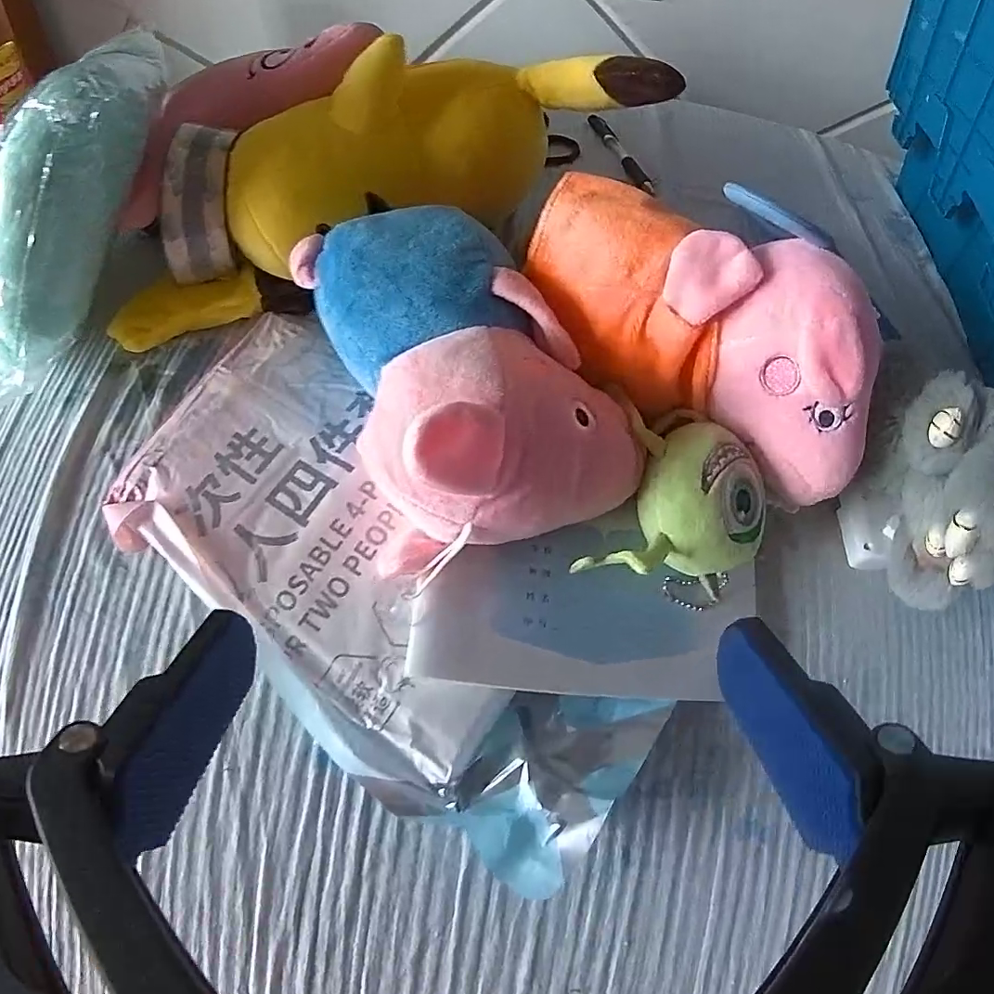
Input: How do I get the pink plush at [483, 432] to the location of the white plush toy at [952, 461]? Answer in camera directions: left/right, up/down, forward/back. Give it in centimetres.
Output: 21.0 centimetres right / 1.1 centimetres down / 0.9 centimetres back.
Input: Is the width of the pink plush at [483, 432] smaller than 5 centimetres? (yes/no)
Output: No.
